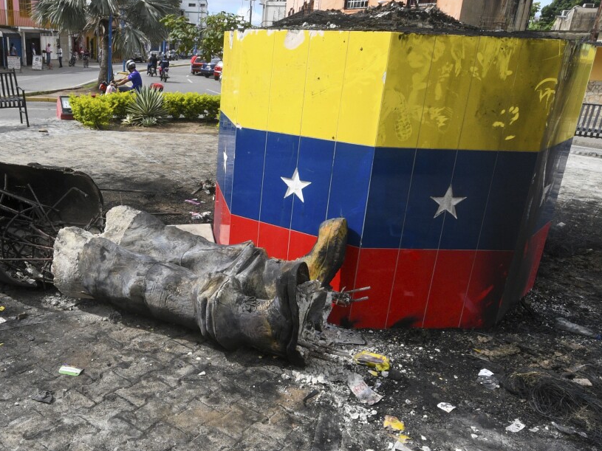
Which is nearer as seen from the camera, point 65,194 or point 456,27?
point 456,27

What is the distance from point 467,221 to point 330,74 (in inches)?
54.6

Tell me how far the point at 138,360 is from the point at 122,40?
14155 millimetres

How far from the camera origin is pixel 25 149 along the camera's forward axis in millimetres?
8921

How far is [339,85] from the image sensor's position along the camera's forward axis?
11.7ft

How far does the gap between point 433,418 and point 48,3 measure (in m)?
16.2

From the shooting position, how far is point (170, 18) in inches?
672

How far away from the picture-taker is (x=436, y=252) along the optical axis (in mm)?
3885

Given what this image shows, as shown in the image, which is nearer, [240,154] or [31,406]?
[31,406]

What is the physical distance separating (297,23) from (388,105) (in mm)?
1233

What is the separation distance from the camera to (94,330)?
3598 mm

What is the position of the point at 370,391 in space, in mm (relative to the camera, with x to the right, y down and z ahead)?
(400, 989, 3251)

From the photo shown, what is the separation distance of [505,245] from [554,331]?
95 cm

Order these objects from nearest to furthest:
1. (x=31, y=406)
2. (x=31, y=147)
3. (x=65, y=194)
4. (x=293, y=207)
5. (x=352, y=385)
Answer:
1. (x=31, y=406)
2. (x=352, y=385)
3. (x=293, y=207)
4. (x=65, y=194)
5. (x=31, y=147)

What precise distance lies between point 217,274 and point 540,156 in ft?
7.77

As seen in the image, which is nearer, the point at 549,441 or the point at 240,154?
the point at 549,441

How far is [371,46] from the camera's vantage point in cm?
340

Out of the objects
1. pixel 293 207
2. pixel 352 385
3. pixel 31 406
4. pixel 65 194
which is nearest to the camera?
pixel 31 406

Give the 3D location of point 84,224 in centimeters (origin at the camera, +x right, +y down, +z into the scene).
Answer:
(-212, -1, 502)

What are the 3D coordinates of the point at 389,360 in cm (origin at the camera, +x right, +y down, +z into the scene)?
(57, 90, 365)

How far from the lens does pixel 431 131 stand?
3.57 metres

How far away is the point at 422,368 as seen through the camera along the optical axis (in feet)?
11.9

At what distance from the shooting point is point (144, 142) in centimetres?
1064
